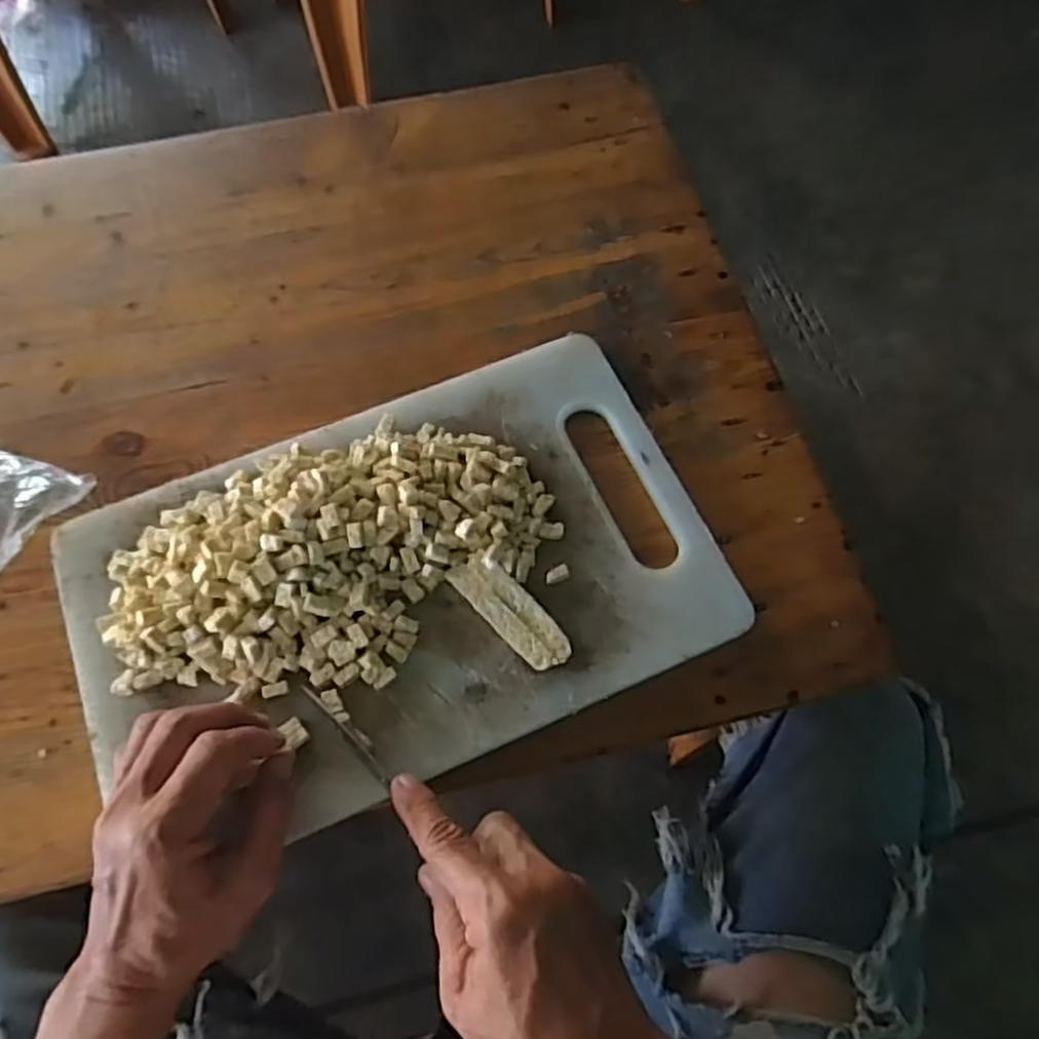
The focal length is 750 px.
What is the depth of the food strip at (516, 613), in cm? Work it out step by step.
Opposite edges: (466, 563), (563, 664)
Actual size ≈ 8.7 cm
Size in pixels = √((563 - 466)² + (664 - 563)²) = 140 px
Depth = focal length × actual size / size in pixels = 750 × 8.7 / 140 = 46.6 cm
